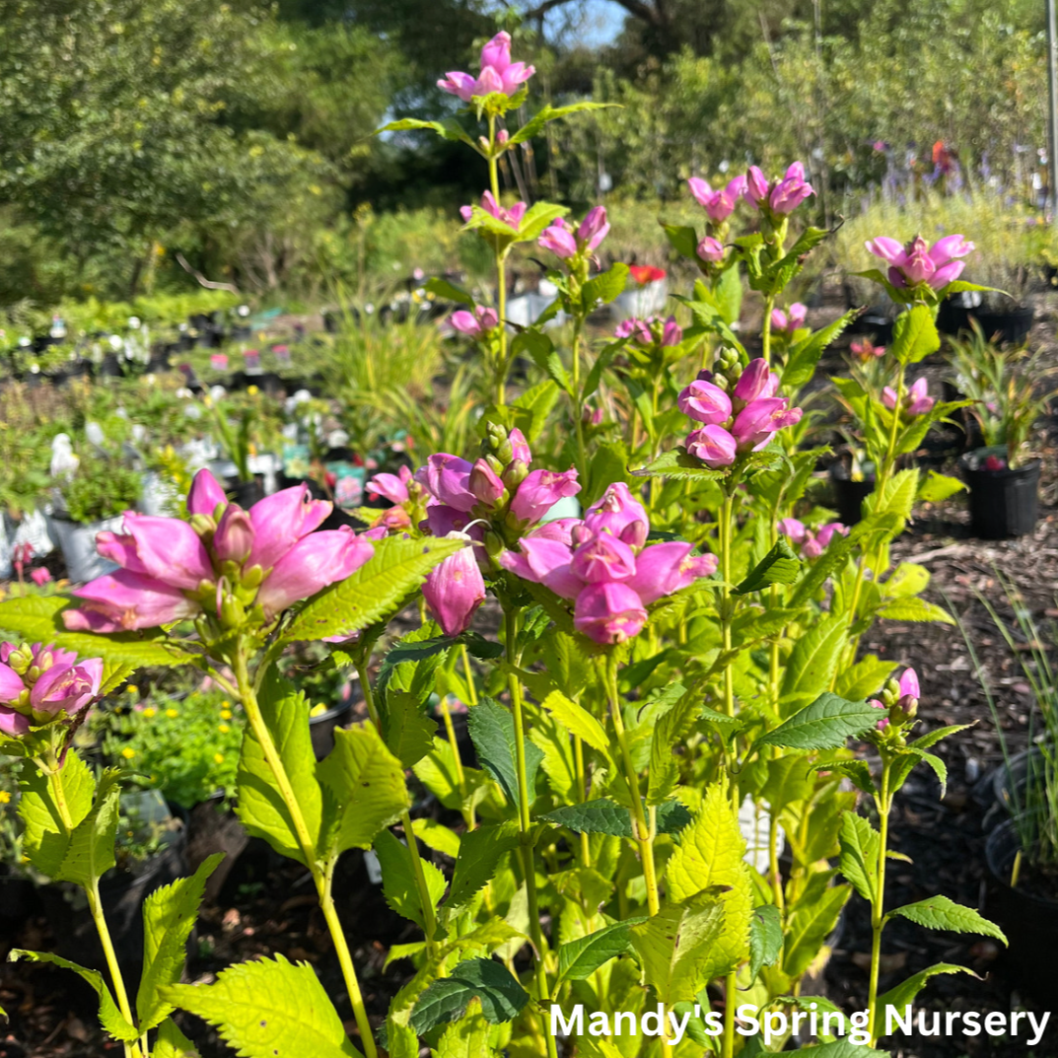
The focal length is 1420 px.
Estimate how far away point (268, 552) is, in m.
0.53
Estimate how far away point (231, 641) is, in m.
0.53
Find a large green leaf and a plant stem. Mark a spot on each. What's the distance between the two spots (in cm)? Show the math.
Large green leaf: pixel (296, 766), depth ≈ 61.1 cm
Plant stem: pixel (404, 819), depth ≈ 62.9 cm
Gap in the image plane ≈ 5.2 cm
Depth gap = 62.9 - 61.1 = 1.8 cm
Straight-line distance = √(gap in the image plane² + depth gap²) = √(5.2² + 1.8²) = 5.5 cm
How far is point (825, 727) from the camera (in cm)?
67.1
